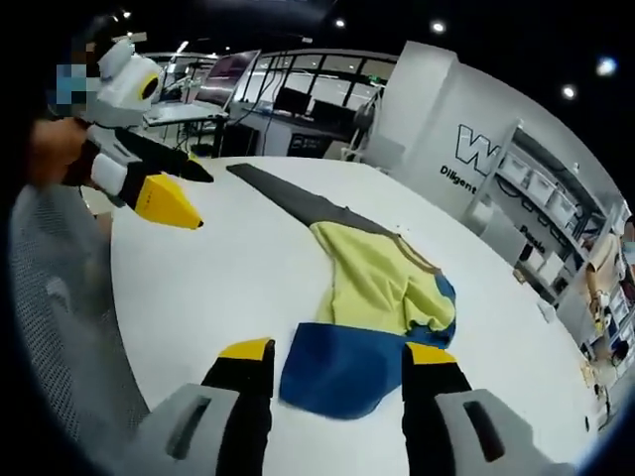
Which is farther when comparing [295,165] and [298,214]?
[295,165]

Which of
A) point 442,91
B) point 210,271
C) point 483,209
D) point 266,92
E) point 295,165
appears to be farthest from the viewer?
point 266,92

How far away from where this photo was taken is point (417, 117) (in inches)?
76.61

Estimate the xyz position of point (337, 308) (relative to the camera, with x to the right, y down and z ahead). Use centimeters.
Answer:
(0.9, 6.7, 22.6)

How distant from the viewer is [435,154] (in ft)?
7.203

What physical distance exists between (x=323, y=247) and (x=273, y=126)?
2213mm

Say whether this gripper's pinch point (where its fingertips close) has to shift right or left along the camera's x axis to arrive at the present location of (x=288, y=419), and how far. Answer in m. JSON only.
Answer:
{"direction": "left", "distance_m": 0.047}

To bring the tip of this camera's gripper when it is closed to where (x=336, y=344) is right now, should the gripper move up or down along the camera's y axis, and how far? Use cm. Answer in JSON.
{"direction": "down", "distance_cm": 3.4}

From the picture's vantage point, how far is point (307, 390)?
6.08 inches

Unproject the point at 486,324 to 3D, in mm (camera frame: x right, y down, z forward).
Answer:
(324, 158, 325)

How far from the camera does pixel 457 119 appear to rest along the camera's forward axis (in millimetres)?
1852

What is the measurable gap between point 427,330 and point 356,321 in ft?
0.373

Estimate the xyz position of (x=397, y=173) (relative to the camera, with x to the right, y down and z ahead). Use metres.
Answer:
(0.798, -0.900, 2.293)

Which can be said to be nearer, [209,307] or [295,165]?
[209,307]

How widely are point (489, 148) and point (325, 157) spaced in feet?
6.715

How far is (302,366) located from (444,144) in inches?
109.03

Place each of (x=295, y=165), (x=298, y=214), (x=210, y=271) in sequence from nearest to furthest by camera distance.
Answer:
(x=210, y=271) < (x=298, y=214) < (x=295, y=165)

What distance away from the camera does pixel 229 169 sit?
47.3 centimetres

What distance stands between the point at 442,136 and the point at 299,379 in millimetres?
2811

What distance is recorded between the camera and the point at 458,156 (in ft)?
6.628

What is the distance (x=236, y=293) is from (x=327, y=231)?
0.193m

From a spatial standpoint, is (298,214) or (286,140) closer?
(298,214)

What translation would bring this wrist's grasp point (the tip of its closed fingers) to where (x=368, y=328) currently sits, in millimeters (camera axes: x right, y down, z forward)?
(28, 26, 73)

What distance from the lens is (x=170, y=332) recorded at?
0.149 meters

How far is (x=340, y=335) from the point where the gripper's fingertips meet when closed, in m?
0.062

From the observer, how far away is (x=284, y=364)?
0.175 meters

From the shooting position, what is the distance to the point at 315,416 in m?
0.141
